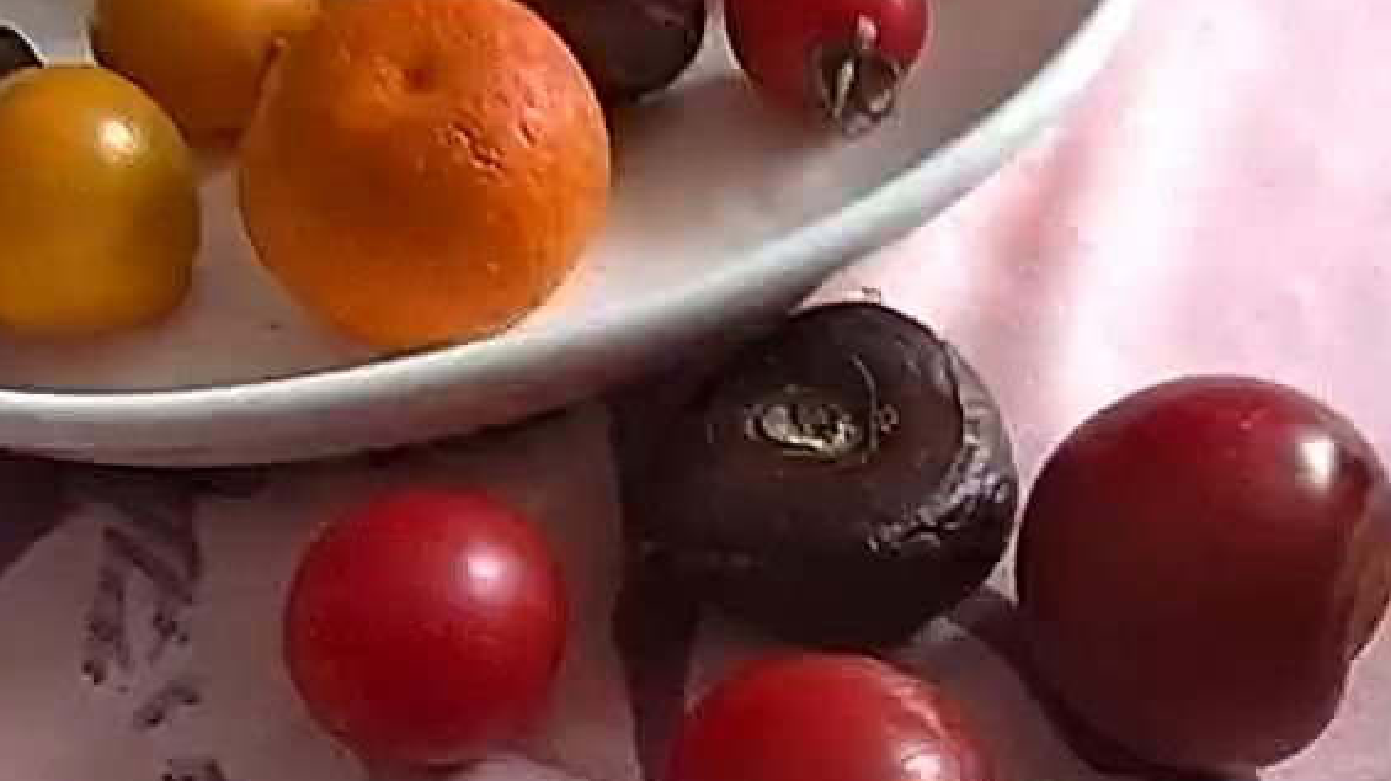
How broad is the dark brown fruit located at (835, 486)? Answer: ~0.040 m
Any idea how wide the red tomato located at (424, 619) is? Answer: ~0.030 m
